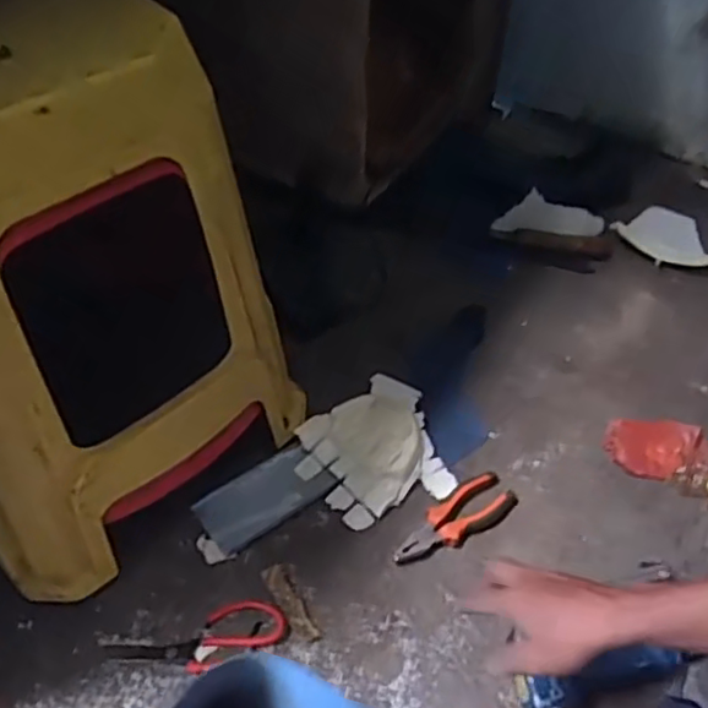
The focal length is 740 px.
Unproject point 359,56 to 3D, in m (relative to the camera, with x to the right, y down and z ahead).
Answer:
(0.008, -0.364, 0.929)

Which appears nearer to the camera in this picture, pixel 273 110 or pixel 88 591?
pixel 88 591

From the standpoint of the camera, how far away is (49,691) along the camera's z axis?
2.320 ft

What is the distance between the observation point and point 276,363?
2.685 feet

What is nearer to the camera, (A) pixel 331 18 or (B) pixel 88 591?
(B) pixel 88 591

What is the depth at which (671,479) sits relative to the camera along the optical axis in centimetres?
89.2

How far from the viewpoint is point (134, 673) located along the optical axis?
0.716 m

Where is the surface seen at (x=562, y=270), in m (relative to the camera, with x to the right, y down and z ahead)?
(0.330, -0.132, 1.161)

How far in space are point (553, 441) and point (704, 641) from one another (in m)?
0.449

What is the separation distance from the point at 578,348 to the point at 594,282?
6.77 inches

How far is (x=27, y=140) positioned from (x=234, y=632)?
0.493 m

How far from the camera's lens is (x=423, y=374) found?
960mm

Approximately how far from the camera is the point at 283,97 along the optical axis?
37.01 inches

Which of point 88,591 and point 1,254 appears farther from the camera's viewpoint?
point 88,591

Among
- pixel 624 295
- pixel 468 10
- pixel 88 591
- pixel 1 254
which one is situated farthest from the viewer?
pixel 468 10

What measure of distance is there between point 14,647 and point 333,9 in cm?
75.7

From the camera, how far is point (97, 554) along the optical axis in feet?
2.439

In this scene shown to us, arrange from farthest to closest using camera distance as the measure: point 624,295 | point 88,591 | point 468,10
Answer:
point 468,10
point 624,295
point 88,591

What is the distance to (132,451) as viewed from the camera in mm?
722

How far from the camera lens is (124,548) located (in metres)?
0.797

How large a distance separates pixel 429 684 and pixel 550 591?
9.16 inches

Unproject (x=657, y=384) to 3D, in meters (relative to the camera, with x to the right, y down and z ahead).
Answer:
(0.426, 0.043, 1.019)

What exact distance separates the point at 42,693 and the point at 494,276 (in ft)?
2.612
